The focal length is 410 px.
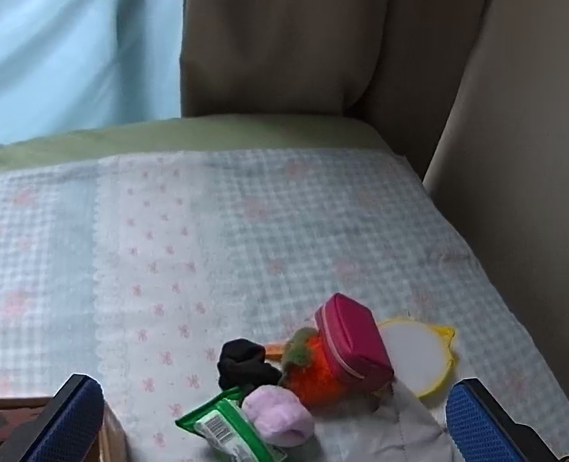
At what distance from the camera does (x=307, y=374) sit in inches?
14.73

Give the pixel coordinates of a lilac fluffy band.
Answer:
(280, 419)

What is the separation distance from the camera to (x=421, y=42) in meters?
0.713

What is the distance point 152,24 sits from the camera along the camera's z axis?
2.601ft

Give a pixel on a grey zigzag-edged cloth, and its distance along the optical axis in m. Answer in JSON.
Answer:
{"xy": [402, 455], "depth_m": 0.362}

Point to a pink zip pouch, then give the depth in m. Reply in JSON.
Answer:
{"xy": [353, 341], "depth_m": 0.380}

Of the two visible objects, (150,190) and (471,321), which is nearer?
(471,321)

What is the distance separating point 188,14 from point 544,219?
0.713 m

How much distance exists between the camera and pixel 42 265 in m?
0.471

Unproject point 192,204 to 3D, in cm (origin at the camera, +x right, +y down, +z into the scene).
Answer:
(-13.2, -3.9, 57.8)

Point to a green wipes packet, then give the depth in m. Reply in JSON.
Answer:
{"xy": [240, 451], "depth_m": 0.317}

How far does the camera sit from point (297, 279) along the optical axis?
511 millimetres

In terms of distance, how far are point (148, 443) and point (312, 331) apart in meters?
0.205

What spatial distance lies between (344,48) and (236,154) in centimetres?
28.3

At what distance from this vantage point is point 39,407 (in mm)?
271

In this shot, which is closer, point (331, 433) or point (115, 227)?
point (331, 433)

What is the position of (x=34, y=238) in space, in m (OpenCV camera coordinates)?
(-0.351, 0.005, 0.497)

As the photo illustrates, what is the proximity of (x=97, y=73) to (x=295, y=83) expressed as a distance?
46.3 cm

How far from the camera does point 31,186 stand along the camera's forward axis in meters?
0.560

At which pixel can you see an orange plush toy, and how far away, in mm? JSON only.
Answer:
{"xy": [314, 379], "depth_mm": 371}

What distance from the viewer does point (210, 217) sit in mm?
566

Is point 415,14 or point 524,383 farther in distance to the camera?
point 415,14

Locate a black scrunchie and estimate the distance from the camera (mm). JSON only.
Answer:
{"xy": [244, 361], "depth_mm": 382}
